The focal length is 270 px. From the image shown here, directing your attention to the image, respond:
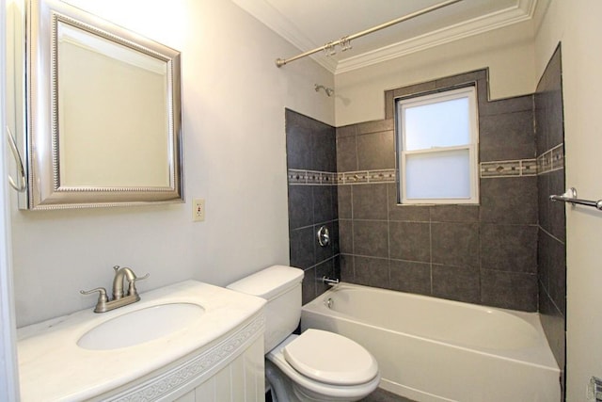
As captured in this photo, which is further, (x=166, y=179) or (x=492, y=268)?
(x=492, y=268)

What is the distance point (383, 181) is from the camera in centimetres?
243

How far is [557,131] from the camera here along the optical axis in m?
1.39

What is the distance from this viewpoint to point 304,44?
2.14m

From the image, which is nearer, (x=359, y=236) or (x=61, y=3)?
(x=61, y=3)

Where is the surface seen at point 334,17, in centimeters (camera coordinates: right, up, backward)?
(23, 126, -187)

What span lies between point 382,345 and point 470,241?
3.48 feet

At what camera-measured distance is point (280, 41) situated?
197cm

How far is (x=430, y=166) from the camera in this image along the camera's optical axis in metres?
2.35

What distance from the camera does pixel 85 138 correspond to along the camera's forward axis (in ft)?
3.22

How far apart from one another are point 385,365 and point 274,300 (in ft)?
3.04

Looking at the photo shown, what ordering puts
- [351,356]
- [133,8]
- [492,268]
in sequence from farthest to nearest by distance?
[492,268], [351,356], [133,8]

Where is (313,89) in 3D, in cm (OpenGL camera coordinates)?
(11, 95, -232)

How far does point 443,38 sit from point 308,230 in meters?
1.82

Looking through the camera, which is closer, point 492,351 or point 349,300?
point 492,351

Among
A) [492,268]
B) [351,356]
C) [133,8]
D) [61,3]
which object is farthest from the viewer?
[492,268]

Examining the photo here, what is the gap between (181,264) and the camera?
1.31 meters

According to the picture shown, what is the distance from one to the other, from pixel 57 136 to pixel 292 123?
1.42 metres

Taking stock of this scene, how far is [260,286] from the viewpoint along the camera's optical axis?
1.45m

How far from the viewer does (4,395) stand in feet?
1.27

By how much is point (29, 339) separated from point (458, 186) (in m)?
2.57

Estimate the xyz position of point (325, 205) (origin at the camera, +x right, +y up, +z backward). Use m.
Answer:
(0.22, -0.04, -2.46)

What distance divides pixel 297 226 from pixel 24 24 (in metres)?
1.67
